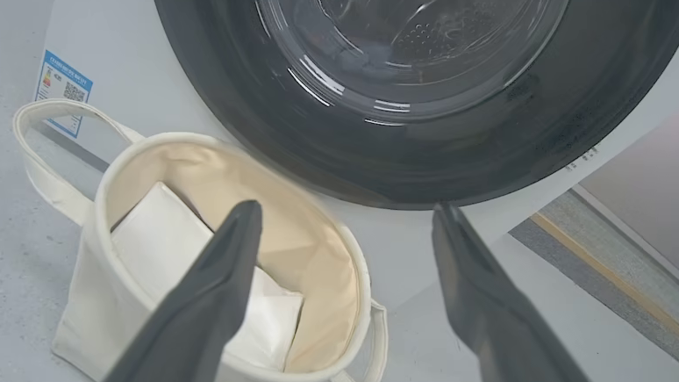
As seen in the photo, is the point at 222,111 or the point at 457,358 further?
the point at 457,358

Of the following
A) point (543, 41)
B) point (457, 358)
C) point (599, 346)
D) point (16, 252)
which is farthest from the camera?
point (599, 346)

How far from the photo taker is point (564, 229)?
125.2 centimetres

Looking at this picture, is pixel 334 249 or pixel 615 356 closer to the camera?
pixel 334 249

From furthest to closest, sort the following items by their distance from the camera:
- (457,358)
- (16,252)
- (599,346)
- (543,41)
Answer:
(599,346)
(457,358)
(16,252)
(543,41)

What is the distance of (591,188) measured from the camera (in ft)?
4.72

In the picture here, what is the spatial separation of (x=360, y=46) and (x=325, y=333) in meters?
0.32

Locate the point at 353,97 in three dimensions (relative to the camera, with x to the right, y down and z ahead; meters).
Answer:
(0.015, -0.104, 0.481)

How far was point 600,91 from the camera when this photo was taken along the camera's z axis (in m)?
0.38

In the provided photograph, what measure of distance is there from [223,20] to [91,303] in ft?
0.94

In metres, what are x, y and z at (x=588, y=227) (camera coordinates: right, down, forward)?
(0.787, 0.116, 1.333)

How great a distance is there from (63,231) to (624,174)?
5.053ft

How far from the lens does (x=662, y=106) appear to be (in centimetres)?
40.3

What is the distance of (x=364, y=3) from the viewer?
435mm

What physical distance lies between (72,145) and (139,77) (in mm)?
188

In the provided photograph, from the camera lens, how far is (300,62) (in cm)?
46.7

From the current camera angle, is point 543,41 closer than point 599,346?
Yes

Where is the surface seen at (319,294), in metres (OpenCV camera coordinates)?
(-0.025, 0.132, 0.561)

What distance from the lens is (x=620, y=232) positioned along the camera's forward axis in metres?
1.48

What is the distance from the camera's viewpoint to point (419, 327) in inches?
32.88

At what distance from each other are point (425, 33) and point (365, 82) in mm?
84

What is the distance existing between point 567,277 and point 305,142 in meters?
1.18

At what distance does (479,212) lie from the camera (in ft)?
1.73
